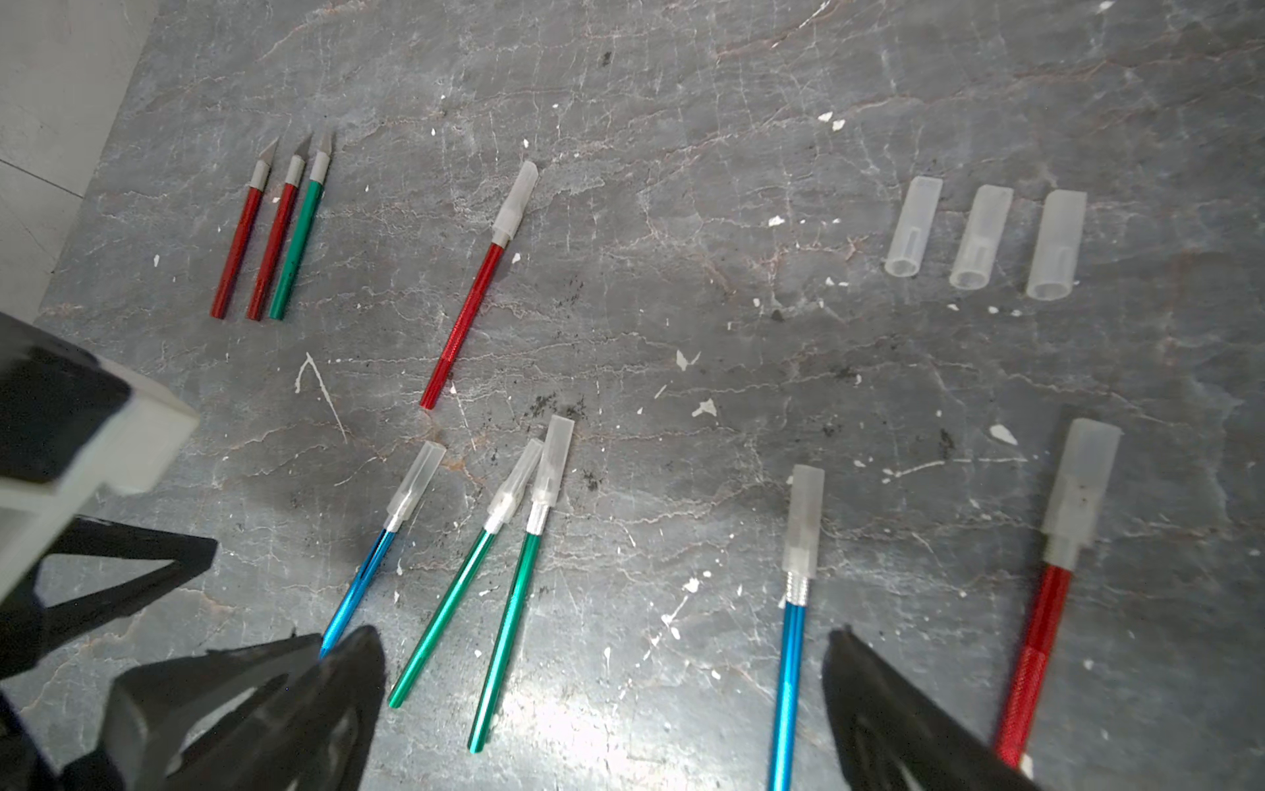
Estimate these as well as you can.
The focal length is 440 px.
1. How long is the translucent protective cap at (1091, 446) please in mm? Answer in JSON.
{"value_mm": 49}
